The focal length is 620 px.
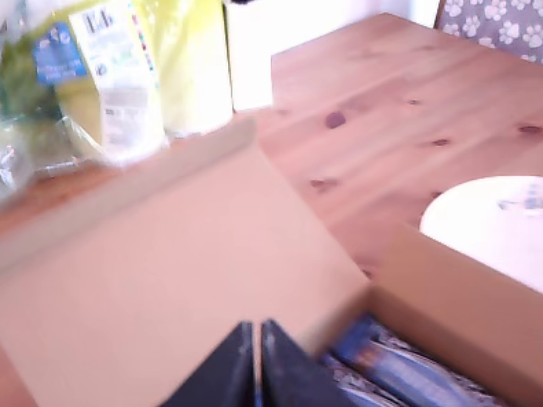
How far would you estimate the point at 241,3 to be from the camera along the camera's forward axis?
0.722 meters

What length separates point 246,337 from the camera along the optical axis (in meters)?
0.121

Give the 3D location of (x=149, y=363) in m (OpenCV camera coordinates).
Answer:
(-0.071, 0.093, 0.358)

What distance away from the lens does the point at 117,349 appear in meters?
0.357

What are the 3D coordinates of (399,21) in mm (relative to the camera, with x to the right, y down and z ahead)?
(196, -281, 975)

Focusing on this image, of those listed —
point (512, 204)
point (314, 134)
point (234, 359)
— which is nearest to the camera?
point (234, 359)

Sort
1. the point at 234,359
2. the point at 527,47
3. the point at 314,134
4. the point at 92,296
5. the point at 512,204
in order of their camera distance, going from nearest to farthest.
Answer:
1. the point at 234,359
2. the point at 92,296
3. the point at 512,204
4. the point at 314,134
5. the point at 527,47

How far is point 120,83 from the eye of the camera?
65.5cm

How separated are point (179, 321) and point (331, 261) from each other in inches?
4.29

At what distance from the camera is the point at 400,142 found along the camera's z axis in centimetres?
71.8

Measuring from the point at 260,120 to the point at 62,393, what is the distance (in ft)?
1.710

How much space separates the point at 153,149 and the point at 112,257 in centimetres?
35.7

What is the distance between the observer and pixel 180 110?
71.4 cm

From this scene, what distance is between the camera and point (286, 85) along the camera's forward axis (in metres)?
0.866

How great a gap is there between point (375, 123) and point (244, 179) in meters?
0.370

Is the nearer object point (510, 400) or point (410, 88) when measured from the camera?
point (510, 400)

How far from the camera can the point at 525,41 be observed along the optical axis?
2.979 feet

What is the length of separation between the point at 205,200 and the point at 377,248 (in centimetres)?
22.9

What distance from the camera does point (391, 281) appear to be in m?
0.429

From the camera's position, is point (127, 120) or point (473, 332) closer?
point (473, 332)

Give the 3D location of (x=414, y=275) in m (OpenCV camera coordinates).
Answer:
(0.095, 0.048, 0.422)

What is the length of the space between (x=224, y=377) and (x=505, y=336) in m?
0.328
